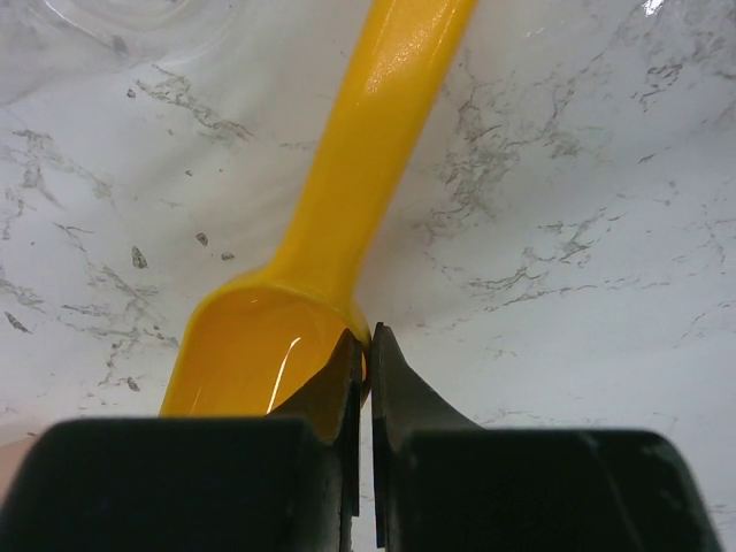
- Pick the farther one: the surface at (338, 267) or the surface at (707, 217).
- The surface at (707, 217).
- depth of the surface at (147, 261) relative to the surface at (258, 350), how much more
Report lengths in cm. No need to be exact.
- 5cm.
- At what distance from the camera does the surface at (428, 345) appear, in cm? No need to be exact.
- 19cm.
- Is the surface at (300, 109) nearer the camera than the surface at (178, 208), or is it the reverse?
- The surface at (300, 109).
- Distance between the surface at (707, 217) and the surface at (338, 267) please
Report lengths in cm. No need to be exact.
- 12cm.
